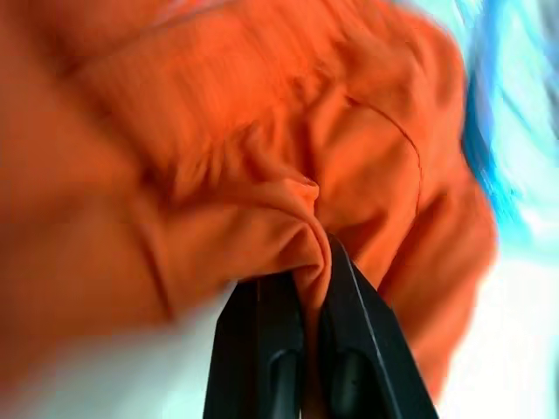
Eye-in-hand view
Depth of the spot at pixel (289, 133) from the viewer?

~99 mm

Depth of the spot at pixel (368, 246) from the viewer?

~96 mm

Depth of the spot at pixel (322, 393) from the viewer?

~62 mm

Depth of the spot at pixel (328, 248) from the viewer?

~67 mm

Depth of the spot at pixel (355, 107) from the viewer?

~112 mm

